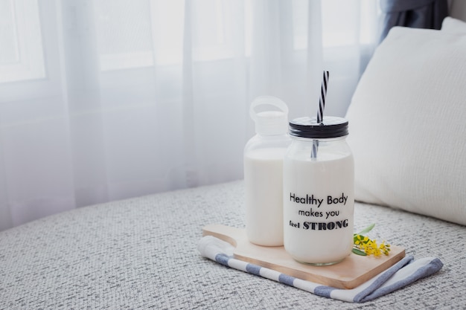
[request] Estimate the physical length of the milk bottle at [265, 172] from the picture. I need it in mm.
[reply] 197 millimeters.
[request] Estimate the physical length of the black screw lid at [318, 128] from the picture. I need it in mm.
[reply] 70 millimeters.
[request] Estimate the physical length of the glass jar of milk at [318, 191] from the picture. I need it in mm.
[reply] 181 millimeters.
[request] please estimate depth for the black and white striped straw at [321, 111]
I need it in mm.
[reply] 1148 millimeters.
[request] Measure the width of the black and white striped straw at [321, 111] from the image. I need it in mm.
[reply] 7 millimeters.
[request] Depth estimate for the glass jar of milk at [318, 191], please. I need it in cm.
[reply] 113.7 centimeters.
